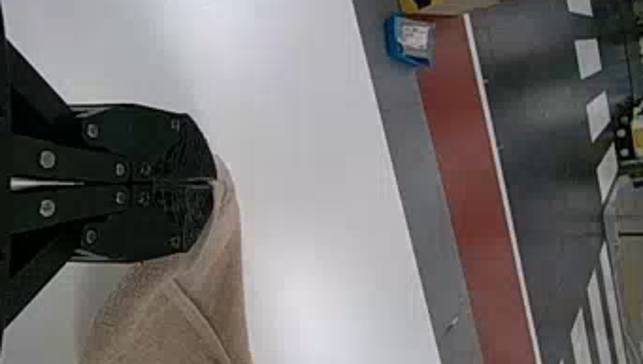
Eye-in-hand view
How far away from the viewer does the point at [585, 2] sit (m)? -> 6.41
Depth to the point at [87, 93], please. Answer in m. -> 0.33
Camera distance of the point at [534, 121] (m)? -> 3.71
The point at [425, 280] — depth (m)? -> 2.08
